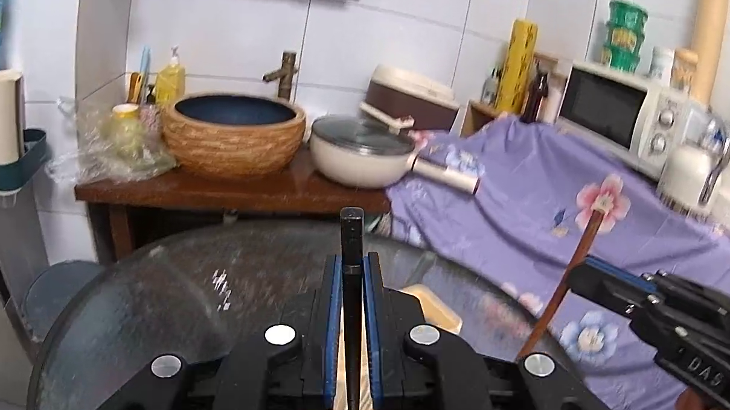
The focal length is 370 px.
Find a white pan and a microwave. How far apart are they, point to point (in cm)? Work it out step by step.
White pan: pixel (356, 152), depth ≈ 89.1 cm
Microwave: pixel (634, 117), depth ≈ 82.2 cm
Offset across the image ≈ 79.5 cm
Depth offset = 89.1 - 82.2 = 6.9 cm
Total distance = √(offset across the image² + depth offset²) = √(79.5² + 6.9²) = 79.8 cm
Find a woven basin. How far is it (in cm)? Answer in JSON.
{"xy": [222, 136], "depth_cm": 79.3}
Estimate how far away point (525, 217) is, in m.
0.903
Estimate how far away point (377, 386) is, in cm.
6.6
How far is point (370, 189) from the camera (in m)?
0.981
